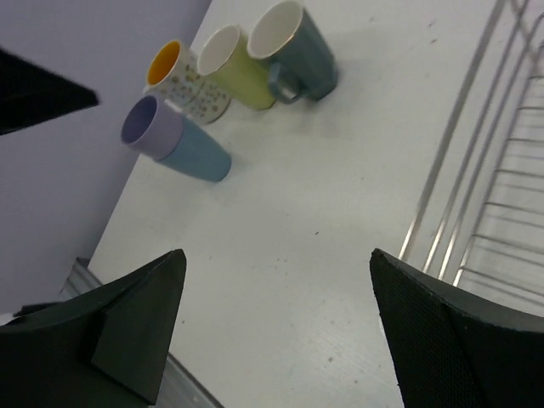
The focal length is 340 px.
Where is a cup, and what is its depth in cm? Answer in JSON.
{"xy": [286, 38], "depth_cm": 38.0}
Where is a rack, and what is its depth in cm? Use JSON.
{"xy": [480, 206], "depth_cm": 30.0}
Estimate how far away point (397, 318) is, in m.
0.115
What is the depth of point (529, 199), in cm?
27.9
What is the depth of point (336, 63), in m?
0.468
